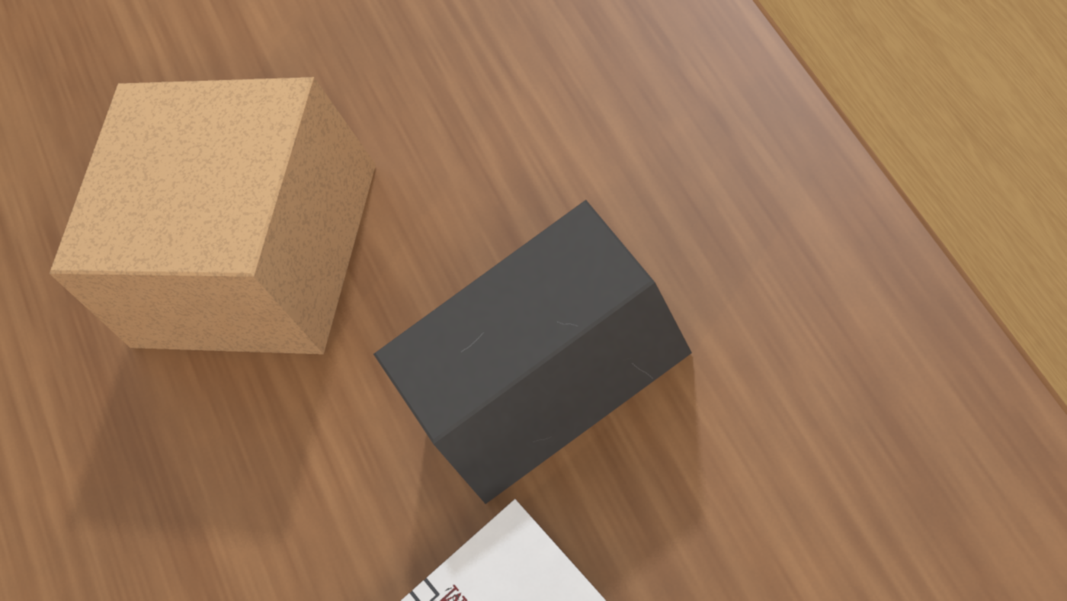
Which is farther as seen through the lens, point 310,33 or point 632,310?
point 310,33

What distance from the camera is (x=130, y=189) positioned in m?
0.543

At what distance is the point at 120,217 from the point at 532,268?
13.7 centimetres

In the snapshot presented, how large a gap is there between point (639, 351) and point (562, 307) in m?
0.029

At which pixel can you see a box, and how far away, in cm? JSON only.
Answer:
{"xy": [534, 351], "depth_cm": 47.5}

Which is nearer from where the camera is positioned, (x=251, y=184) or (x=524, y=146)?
(x=251, y=184)

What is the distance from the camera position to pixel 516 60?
587mm

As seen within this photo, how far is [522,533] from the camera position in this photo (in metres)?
0.476

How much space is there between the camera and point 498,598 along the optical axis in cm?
46.9

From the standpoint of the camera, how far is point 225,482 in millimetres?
540

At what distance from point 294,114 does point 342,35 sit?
0.296ft

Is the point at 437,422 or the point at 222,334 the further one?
the point at 222,334

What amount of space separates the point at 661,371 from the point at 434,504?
0.077 m

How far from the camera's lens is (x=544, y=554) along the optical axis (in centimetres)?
47.0

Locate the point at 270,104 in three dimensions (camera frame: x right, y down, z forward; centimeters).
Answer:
(-8.2, -6.1, 54.1)

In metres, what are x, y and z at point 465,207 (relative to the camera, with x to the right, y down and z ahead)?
(-0.022, -0.030, 0.563)

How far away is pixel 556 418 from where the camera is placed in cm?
49.5

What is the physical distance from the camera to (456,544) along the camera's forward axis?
50.4 cm
